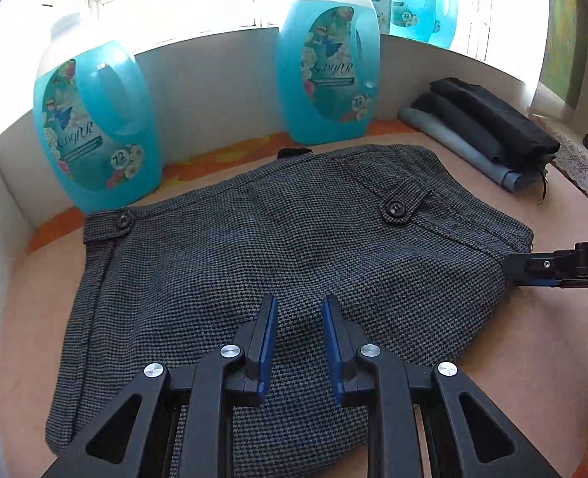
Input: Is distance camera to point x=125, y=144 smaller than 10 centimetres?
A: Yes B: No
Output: B
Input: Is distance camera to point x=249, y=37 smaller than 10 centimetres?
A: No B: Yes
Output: A
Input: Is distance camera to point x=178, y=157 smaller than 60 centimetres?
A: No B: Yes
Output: B
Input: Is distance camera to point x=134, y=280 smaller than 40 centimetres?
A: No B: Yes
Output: B
